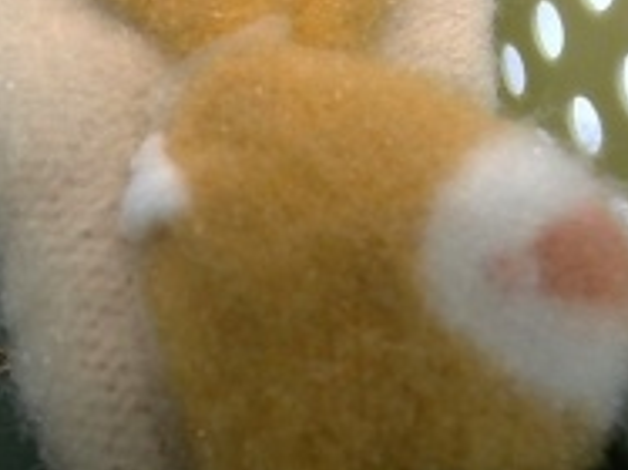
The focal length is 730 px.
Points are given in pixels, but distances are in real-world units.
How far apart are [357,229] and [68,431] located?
0.108 feet

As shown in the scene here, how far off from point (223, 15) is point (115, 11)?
1.1cm

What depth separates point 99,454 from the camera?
6.5 centimetres

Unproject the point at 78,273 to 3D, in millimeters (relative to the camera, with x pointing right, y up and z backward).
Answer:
(-22, -4, -65)

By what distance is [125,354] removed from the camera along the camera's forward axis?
0.212 feet

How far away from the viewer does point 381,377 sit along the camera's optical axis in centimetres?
5.8

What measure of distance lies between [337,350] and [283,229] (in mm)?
10

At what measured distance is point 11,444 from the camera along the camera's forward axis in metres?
0.067

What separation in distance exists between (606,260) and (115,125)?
0.138 ft

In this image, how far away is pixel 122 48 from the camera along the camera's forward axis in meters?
0.068

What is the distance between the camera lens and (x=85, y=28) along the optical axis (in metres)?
0.068

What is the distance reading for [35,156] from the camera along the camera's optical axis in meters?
0.065

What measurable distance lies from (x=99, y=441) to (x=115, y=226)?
0.020m

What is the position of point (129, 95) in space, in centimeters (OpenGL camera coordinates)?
(-1.7, 1.3, -6.7)

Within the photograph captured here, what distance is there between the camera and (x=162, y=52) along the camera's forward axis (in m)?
0.068

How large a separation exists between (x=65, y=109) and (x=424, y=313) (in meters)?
0.037

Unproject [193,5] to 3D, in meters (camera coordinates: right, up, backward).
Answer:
(-0.011, 0.021, -0.067)

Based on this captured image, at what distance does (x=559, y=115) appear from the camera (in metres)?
0.107
